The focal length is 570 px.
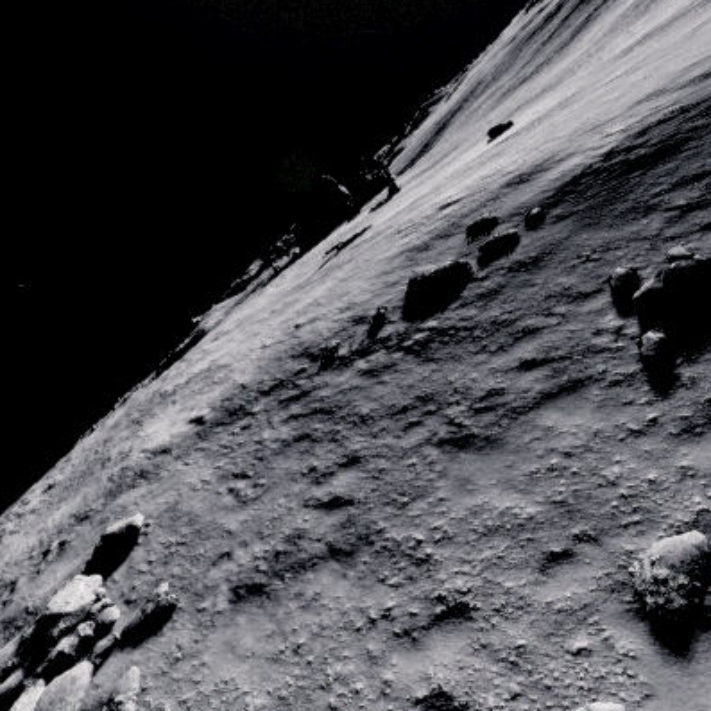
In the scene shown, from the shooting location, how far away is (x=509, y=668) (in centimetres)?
641

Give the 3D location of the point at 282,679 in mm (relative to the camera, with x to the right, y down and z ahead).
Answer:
(-1004, 4078, 7761)

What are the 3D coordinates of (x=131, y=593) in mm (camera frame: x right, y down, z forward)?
(-4396, 4550, 11220)

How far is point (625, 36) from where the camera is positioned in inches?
1535

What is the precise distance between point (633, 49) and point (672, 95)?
1717 centimetres

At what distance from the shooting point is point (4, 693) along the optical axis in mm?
9862

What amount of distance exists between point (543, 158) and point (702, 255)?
1085 centimetres

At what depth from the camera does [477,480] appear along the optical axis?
892 centimetres

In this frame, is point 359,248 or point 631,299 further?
point 359,248

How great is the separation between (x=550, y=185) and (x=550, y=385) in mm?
9313

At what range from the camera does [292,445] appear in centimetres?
1299

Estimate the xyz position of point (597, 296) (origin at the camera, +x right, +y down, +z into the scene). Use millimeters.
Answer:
(4384, -1170, 11166)

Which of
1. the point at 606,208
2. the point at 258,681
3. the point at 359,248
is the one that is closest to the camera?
the point at 258,681

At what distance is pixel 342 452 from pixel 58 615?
244 inches

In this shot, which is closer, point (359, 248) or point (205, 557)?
point (205, 557)

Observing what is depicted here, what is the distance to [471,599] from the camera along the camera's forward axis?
288 inches

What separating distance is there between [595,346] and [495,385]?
174 centimetres

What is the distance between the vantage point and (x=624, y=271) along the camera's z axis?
35.9 feet

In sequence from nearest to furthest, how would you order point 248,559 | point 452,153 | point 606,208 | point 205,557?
point 248,559, point 205,557, point 606,208, point 452,153

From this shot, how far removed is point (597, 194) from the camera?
14651mm

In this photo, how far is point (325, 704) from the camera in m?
7.15

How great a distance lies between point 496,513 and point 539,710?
8.40 ft
